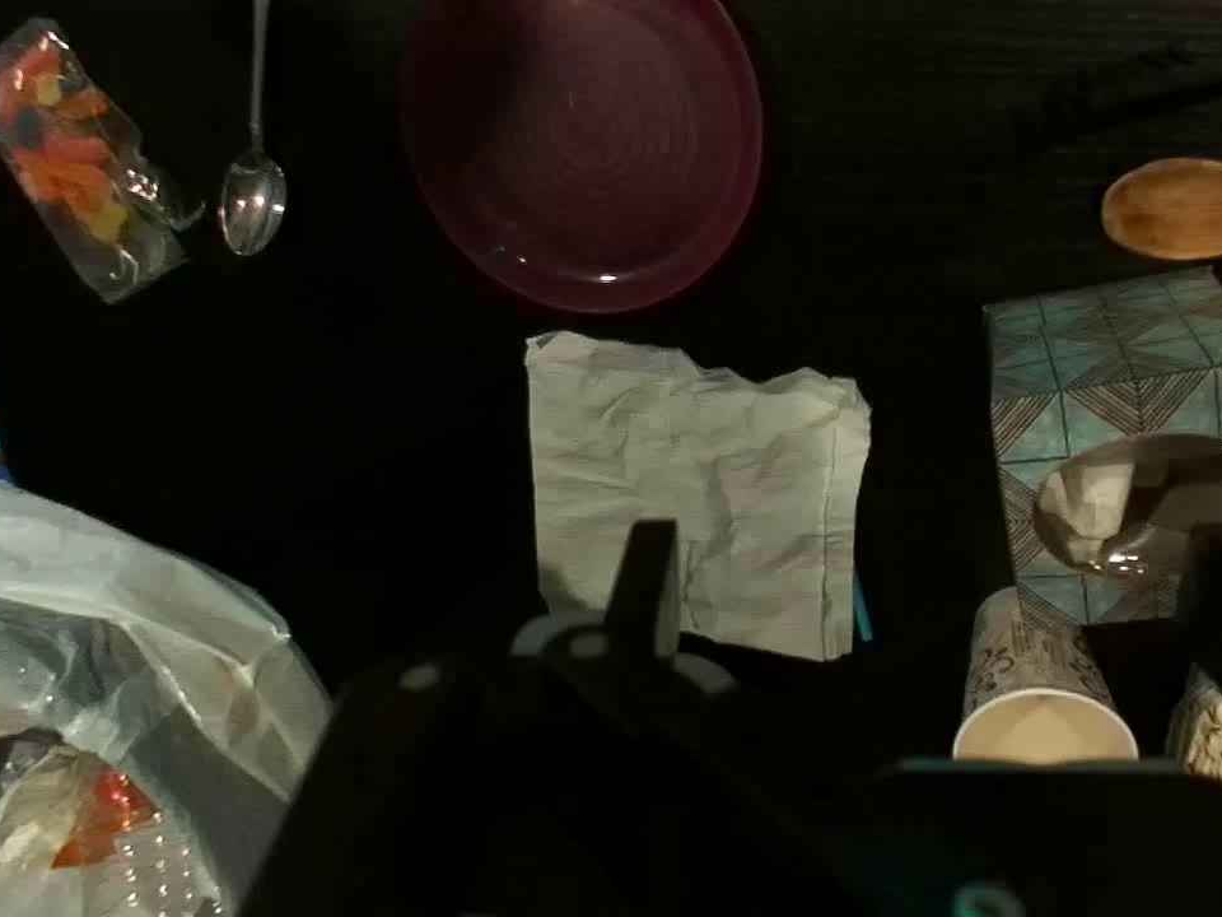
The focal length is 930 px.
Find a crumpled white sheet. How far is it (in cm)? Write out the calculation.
Location: (702, 490)
Opposite edges: (533, 471), (855, 521)
Apparent size = √((855 - 533)² + (521 - 471)²) = 326 px
Physical size ≈ 19.9 cm
Distance from the camera = focal length · physical size / apparent size = 930 · 19.9 / 326 = 56.8 cm
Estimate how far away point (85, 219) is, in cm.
55.5
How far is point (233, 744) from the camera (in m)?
0.376
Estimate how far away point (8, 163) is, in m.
0.549
